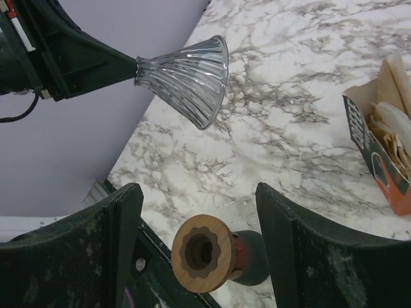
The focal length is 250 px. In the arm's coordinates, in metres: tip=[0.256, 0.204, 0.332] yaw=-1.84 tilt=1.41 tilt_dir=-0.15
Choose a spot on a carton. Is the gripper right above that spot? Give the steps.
Carton: at (379, 148)
Spot straight below the gripper: (325, 250)
Offset right in the image ≈ 0.104 m
Offset up in the image ≈ 0.088 m
Image right, in the arm's axes = (cos(yaw), sin(yaw)) = (cos(-1.84), sin(-1.84)) = (-0.266, -0.964)
Image up, in the arm's axes = (-sin(yaw), cos(yaw)) = (0.964, -0.266)
Move = offset right * image right + offset up * image up = 0.104 * (-0.266, -0.964) + 0.088 * (0.964, -0.266) = (0.057, -0.124) m
Goal = tip + move = (0.256, 0.204) + (0.057, -0.124) = (0.313, 0.080) m
Distance to move = sqrt(0.057^2 + (-0.124)^2) = 0.136 m
Lined up (within 0.02 m)? 0.136 >= 0.02, so no
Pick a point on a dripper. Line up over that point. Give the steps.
Dripper: at (189, 77)
Spot straight below the gripper: (325, 250)
Offset right in the image ≈ -0.039 m
Offset up in the image ≈ 0.144 m
Image right, in the arm's axes = (cos(yaw), sin(yaw)) = (cos(-1.84), sin(-1.84)) = (-0.266, -0.964)
Image up, in the arm's axes = (-sin(yaw), cos(yaw)) = (0.964, -0.266)
Move = offset right * image right + offset up * image up = -0.039 * (-0.266, -0.964) + 0.144 * (0.964, -0.266) = (0.149, -0.001) m
Goal = tip + move = (0.256, 0.204) + (0.149, -0.001) = (0.405, 0.203) m
Distance to move = sqrt(0.149^2 + (-0.001)^2) = 0.149 m
Already lined up (within 0.02 m)? 0.149 >= 0.02, so no
